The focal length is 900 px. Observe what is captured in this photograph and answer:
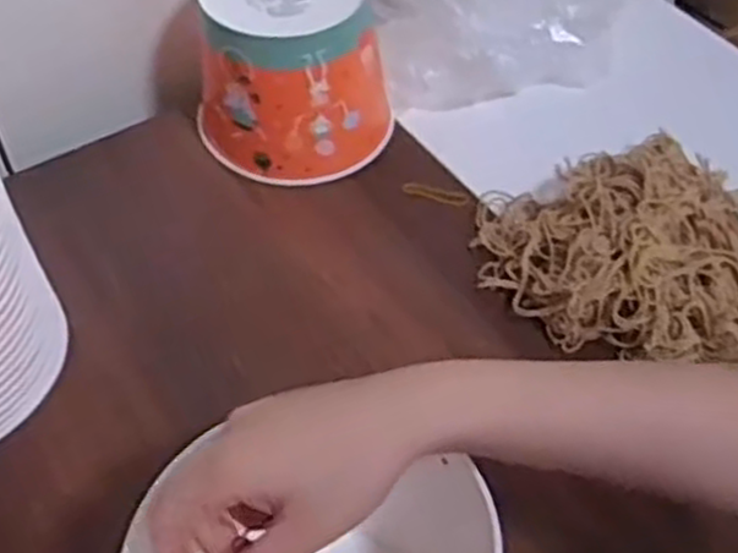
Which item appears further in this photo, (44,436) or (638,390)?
(44,436)

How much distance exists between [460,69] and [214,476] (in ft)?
1.634

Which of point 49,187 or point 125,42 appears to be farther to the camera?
point 125,42

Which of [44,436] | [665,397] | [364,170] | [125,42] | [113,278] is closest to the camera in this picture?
[665,397]

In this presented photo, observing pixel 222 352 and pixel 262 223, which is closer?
pixel 222 352

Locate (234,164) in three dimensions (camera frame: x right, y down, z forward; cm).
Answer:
(-11.0, -9.3, 75.3)

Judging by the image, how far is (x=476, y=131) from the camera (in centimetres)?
99.8

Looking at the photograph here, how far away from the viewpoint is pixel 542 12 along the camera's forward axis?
775 mm

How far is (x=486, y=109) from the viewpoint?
962 millimetres

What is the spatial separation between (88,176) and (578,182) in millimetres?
393

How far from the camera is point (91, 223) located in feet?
2.330

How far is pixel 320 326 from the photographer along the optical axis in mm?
659

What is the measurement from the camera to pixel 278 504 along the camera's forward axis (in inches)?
14.04

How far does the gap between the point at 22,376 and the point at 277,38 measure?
28.6cm

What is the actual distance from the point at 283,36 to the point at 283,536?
399 millimetres

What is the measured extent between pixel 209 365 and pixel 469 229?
0.222 metres

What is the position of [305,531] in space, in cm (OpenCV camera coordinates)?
(-2.4, 9.8, 35.7)

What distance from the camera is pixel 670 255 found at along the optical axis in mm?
628

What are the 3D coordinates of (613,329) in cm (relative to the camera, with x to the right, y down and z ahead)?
(17.2, 3.7, 62.3)

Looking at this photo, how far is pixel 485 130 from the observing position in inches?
39.03

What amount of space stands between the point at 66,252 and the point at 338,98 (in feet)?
0.764

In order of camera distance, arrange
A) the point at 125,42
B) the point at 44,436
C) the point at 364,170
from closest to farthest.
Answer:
the point at 44,436, the point at 364,170, the point at 125,42

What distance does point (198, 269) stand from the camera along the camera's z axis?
0.688 meters
